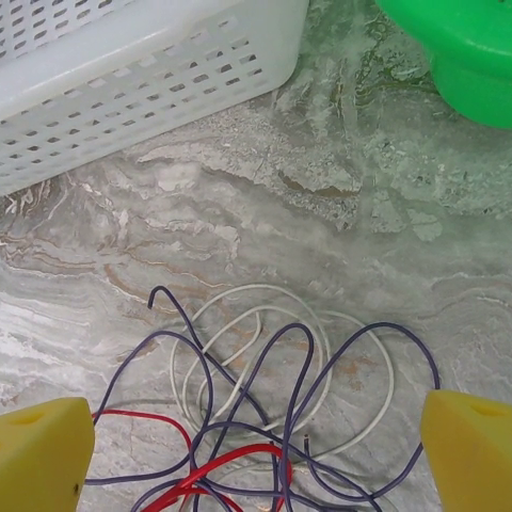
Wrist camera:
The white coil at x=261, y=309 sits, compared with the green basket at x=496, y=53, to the left in the photo.
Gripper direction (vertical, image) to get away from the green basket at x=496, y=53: down.
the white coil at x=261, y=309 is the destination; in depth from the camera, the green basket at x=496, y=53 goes farther
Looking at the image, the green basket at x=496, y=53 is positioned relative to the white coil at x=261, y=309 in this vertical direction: up.
